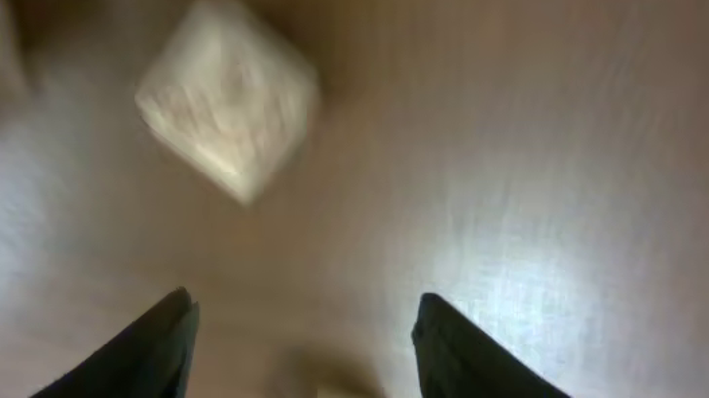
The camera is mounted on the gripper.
[INFO] hand lateral shift for the pale block at <229, 98>: left 1.7 centimetres
[INFO] estimated depth of the pale block at <229, 98>: 10.1 centimetres
